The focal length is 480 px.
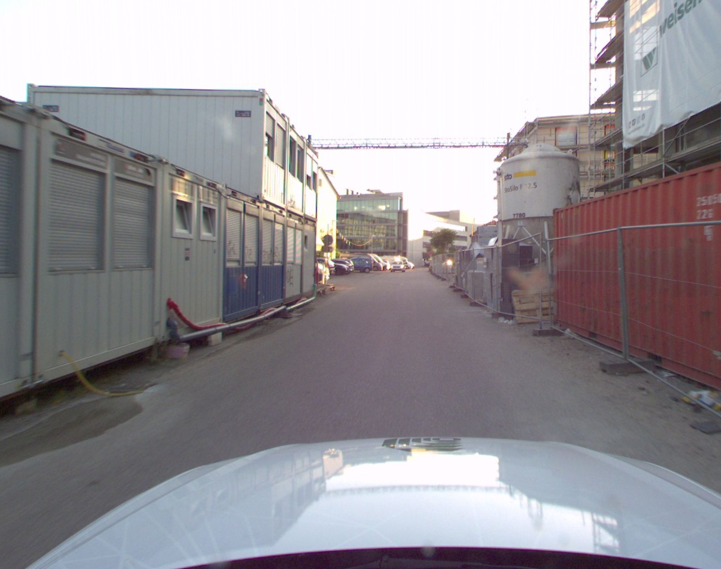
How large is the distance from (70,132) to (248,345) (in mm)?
5319

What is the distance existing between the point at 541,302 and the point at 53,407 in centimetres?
972

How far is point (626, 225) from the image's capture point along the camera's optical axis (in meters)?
7.00

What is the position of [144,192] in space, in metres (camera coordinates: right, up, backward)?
(-3.02, 1.31, -7.18)

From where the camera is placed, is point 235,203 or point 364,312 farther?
point 364,312

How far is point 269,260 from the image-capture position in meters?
13.4

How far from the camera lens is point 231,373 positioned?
7.43 meters

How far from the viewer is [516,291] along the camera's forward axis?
11.8m

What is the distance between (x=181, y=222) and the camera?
27.5ft

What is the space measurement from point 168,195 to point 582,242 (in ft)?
23.7

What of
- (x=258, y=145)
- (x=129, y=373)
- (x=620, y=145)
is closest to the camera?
(x=129, y=373)

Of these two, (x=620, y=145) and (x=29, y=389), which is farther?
(x=620, y=145)

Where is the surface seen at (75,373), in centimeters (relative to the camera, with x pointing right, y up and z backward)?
(-316, -97, -593)

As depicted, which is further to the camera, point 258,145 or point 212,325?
point 258,145

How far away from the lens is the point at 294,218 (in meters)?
16.7

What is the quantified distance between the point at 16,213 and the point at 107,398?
237cm

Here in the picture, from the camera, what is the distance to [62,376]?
5.78m

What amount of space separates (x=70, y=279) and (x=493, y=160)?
159ft

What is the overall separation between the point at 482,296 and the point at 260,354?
34.5ft

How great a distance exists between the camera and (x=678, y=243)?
18.6ft

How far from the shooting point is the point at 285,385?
6.57m

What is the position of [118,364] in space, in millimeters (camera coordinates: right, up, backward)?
(-3187, -1032, -6964)

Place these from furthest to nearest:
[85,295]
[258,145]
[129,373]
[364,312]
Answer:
[364,312] → [258,145] → [129,373] → [85,295]
